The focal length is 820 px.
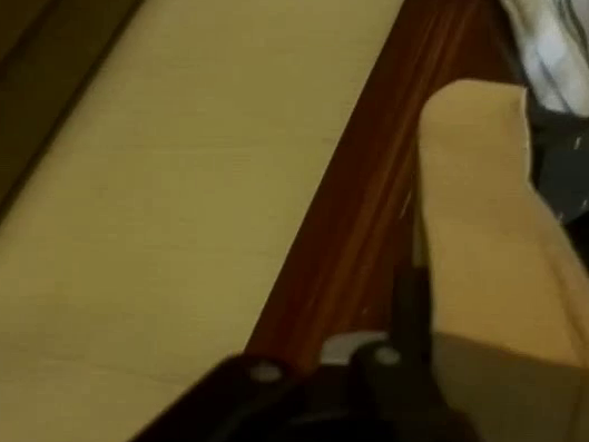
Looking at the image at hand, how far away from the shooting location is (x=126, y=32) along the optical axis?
0.684 metres

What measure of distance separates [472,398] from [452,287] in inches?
0.83

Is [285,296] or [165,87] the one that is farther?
[165,87]

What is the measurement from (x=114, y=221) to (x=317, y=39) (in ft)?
0.604

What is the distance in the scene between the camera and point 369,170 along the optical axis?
337 mm

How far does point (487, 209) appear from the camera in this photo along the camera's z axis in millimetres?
169

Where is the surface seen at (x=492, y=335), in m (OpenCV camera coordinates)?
(0.034, 0.019, 0.137)

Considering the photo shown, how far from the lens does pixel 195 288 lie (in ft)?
1.543

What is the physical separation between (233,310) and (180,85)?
0.222 m

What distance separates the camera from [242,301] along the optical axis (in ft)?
1.464

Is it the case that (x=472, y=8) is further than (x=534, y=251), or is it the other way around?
(x=472, y=8)

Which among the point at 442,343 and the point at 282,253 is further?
the point at 282,253

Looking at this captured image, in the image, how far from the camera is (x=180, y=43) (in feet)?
2.088

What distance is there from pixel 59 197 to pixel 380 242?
334 millimetres

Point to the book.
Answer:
(501, 227)

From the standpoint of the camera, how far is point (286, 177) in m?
0.488

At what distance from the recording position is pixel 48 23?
62.0cm

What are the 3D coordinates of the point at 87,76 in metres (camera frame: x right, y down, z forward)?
(-0.166, -0.116, 0.664)
